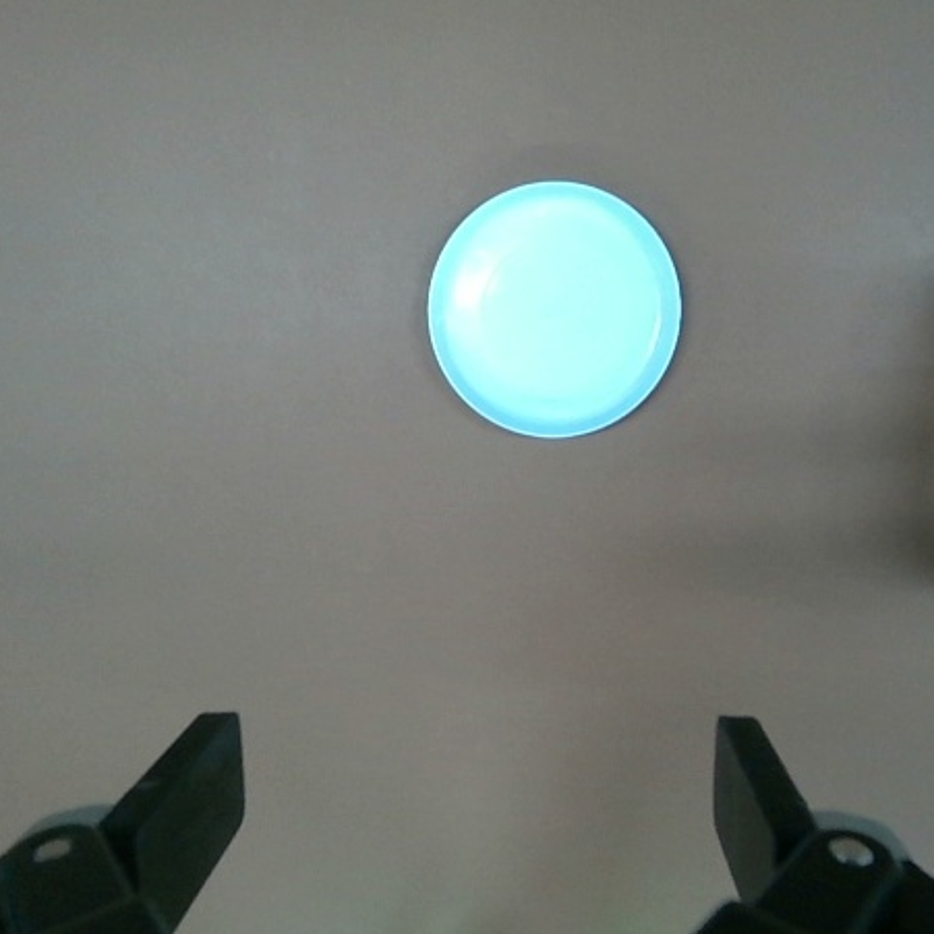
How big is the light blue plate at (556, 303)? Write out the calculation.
Real size ~ 18.6 cm
Edges: (555, 183), (555, 438)
Apparent size = 438 - 183 = 255 px
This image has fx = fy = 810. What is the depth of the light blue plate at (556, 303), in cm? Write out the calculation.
Distance from the camera = focal length * real size / apparent size = 810 * 18.6 / 255 = 59.1 cm
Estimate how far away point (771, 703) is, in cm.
64.1
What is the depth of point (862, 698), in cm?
63.7
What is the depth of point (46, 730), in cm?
68.1
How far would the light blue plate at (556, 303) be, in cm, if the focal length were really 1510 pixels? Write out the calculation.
Distance from the camera = focal length * real size / apparent size = 1510 * 18.6 / 255 = 110.1 cm
